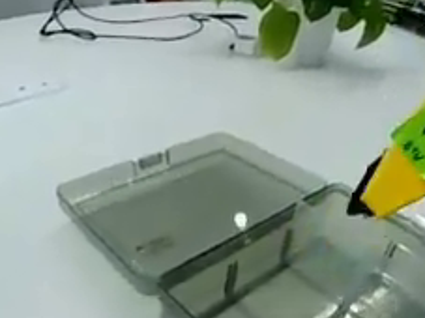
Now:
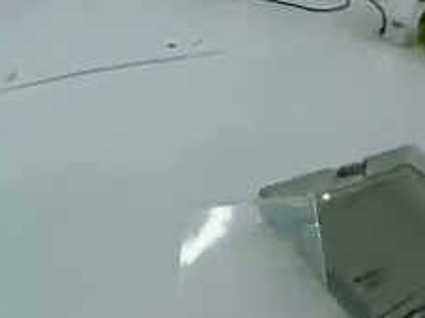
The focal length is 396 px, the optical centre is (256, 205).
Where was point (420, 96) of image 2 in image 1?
[261, 96]
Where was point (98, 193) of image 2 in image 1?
out of view
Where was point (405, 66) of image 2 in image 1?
[255, 74]
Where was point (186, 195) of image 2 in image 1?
[13, 207]
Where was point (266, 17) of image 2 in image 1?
[117, 53]
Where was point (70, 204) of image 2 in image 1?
out of view
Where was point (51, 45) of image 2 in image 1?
out of view
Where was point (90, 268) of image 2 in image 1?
out of view
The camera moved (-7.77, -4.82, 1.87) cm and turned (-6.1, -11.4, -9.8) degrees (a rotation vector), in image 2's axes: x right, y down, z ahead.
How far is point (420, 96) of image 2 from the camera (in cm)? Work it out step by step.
Same point in image 1: (261, 96)
Lens distortion: too large to triangulate
Depth by eye: about 47.9 cm
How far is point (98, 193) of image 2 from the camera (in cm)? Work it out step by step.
Same point in image 1: out of view, so can't triangulate
Depth by eye: about 25.8 cm
